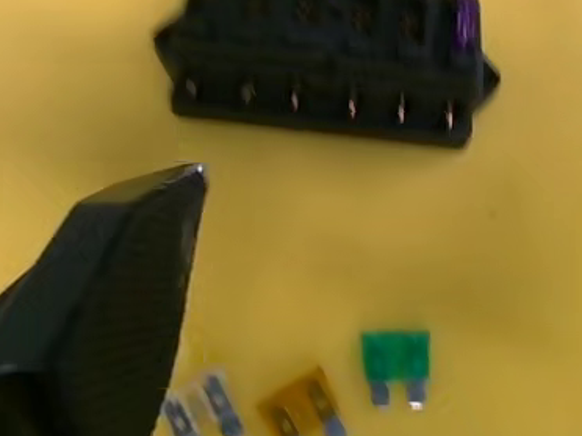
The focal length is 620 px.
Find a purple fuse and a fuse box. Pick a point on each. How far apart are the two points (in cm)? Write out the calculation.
Purple fuse: at (465, 22), depth ≈ 18.1 cm
Fuse box: at (327, 50), depth ≈ 17.2 cm
Gap in the image plane ≈ 4.1 cm
Depth gap = 18.1 - 17.2 = 0.9 cm
Straight-line distance = sqrt(gap in the image plane^2 + depth gap^2) = sqrt(4.1^2 + 0.9^2) = 4.2 cm
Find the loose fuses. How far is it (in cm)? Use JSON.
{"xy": [308, 408], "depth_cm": 15.1}
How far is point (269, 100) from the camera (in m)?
0.183
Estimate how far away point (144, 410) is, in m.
0.074
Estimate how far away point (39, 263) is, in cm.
6.5
